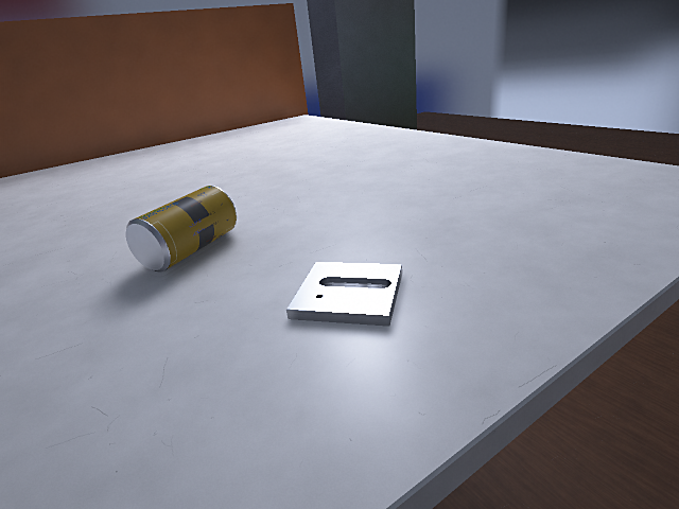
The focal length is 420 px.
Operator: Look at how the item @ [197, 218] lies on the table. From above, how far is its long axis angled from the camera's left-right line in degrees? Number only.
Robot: 62
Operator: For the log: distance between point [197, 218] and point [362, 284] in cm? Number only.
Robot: 21.9
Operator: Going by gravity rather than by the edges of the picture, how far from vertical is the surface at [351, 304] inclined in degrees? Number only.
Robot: 90
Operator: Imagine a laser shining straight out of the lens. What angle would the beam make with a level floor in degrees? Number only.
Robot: 27
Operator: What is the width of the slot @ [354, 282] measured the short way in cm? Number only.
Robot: 1.8
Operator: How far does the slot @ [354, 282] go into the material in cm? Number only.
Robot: 0.6
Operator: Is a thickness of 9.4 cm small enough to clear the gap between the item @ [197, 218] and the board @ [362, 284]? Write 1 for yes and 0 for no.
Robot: 1
